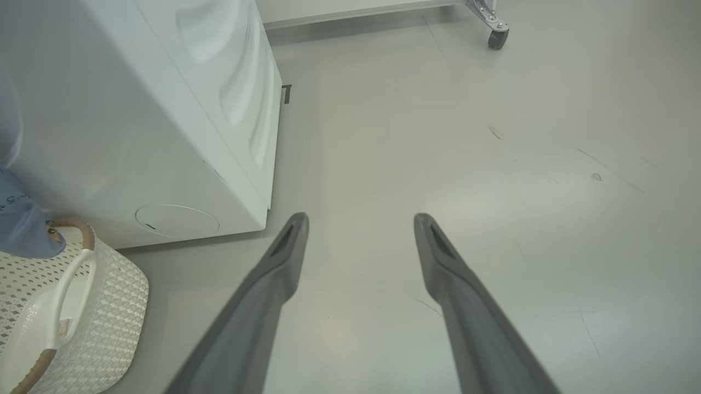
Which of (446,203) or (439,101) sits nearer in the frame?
(446,203)

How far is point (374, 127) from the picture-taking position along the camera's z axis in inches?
24.17

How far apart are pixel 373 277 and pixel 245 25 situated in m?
0.501

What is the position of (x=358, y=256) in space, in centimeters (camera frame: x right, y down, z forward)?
(2.2, 6.2, 44.0)

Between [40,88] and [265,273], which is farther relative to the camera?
[40,88]

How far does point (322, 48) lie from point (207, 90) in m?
0.663

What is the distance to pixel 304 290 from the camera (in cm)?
42.0

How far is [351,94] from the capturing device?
696 mm

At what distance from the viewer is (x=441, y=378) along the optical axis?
0.334m

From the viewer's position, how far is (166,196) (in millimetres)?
345

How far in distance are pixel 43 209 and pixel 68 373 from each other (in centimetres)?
20.9

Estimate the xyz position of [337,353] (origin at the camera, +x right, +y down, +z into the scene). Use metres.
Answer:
(-0.010, 0.183, 0.366)

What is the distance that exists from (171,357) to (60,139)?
307 millimetres

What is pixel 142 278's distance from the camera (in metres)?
0.422

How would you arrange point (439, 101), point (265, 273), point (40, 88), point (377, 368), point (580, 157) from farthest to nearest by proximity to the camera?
1. point (439, 101)
2. point (580, 157)
3. point (377, 368)
4. point (40, 88)
5. point (265, 273)

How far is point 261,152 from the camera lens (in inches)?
19.12

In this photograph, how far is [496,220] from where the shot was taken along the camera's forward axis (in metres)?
0.446

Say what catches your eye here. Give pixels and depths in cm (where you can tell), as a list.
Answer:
- washing machine (137, 109): 23.9 cm
- clothes (22, 224)
- basket (103, 306): 33.5 cm
